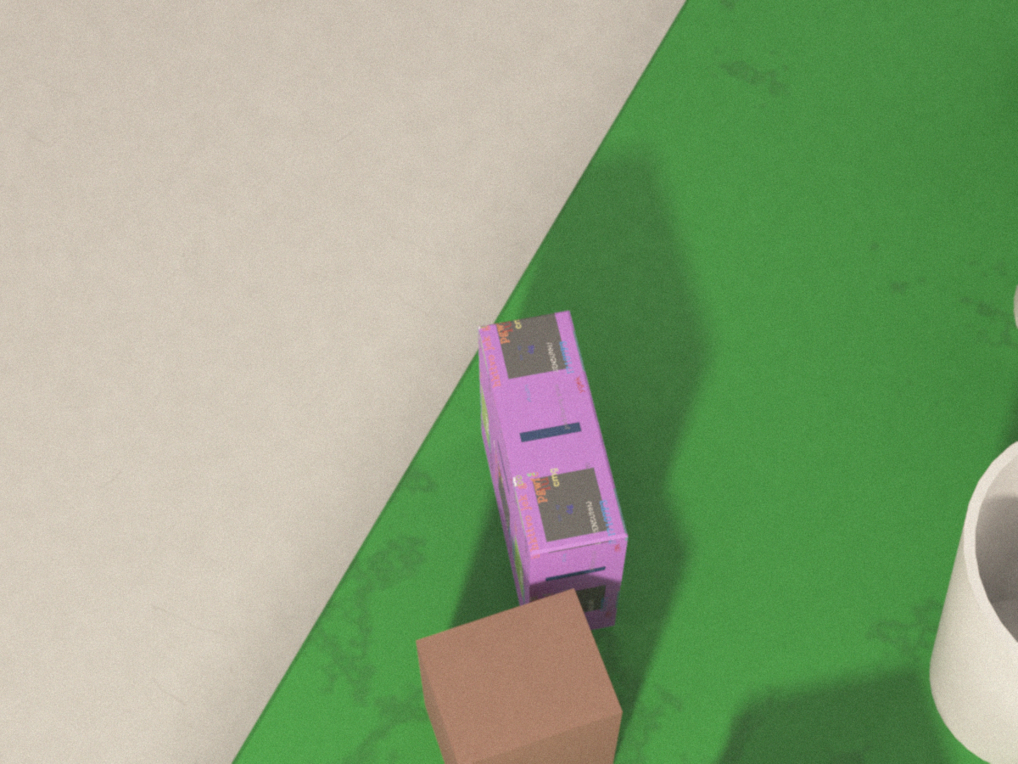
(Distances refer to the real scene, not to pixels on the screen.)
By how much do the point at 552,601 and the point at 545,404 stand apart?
0.06 metres

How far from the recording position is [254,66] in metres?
1.59

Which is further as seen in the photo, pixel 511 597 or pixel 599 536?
pixel 511 597

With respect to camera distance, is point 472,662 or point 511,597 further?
point 511,597

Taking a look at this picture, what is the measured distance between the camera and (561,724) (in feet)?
1.59

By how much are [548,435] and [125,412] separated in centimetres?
96.3

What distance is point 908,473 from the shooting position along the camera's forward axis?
1.925 feet

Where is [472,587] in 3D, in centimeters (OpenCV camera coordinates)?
(-1.2, 6.8, 56.7)

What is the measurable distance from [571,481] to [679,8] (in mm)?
1185

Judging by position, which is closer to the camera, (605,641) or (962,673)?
(962,673)

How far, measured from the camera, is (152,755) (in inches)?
50.43

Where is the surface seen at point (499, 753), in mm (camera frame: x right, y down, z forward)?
(-3, 103, 481)

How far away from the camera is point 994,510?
1.632ft

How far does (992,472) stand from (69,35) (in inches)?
51.17

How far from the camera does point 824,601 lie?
0.56 m

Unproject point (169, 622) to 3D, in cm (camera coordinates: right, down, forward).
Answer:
(-26.1, 18.5, 133.0)

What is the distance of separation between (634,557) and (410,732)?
0.09 metres

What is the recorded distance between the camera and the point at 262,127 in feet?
5.10

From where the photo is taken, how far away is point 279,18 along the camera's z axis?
161.3cm

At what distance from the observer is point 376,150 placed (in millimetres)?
1541
